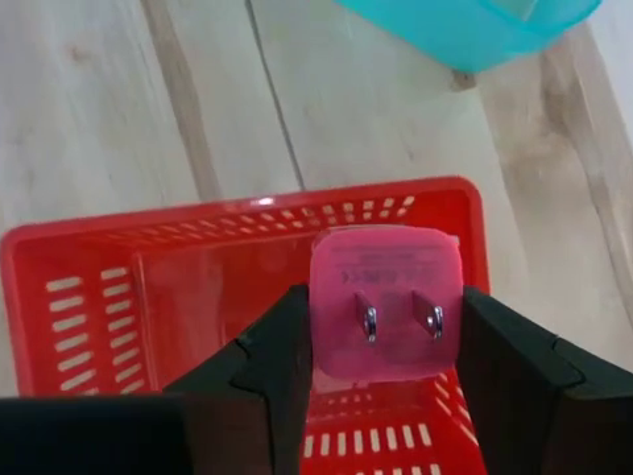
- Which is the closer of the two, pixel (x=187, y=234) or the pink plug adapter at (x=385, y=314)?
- the pink plug adapter at (x=385, y=314)
